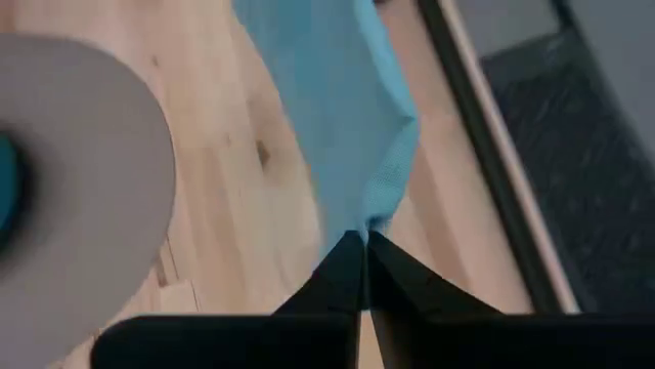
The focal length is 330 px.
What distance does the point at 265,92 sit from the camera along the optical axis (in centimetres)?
38.1

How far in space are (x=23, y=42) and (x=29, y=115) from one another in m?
0.10

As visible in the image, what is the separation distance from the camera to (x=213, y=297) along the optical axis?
334mm

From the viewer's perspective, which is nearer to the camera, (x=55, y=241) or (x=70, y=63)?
(x=55, y=241)

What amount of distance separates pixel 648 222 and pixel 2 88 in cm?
96.3

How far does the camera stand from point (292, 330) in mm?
34

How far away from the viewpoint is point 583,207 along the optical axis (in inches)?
22.38

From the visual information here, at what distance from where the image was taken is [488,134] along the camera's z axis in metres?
0.36

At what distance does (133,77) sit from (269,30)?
0.30 m

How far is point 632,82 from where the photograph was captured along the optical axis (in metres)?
0.62

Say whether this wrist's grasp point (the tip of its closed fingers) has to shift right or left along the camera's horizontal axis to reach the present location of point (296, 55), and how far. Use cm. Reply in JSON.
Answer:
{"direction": "left", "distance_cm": 2.5}

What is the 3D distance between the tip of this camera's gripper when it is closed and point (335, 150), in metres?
0.06

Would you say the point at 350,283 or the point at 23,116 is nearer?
the point at 350,283

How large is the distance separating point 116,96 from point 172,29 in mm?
105

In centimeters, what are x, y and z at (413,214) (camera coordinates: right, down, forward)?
(9.2, 3.0, 35.1)

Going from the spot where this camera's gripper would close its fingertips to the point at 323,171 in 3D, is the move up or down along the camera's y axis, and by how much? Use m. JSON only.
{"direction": "up", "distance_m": 0.025}

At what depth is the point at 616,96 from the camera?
61.8 centimetres

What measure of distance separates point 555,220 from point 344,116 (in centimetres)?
57.2

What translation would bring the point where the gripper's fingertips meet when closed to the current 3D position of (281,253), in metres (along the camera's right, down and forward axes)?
(-0.058, 0.051, 0.234)

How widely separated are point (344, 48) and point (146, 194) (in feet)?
0.98

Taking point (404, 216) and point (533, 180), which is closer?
point (404, 216)

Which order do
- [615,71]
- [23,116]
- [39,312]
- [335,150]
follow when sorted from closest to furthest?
[335,150] → [39,312] → [23,116] → [615,71]

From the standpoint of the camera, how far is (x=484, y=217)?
351 mm

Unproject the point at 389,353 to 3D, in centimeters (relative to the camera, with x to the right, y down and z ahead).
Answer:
(1.4, 3.9, 7.7)

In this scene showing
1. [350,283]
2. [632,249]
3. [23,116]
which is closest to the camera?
[350,283]

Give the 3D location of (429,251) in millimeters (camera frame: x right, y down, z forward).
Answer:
(106, 68, 343)

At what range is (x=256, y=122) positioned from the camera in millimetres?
373
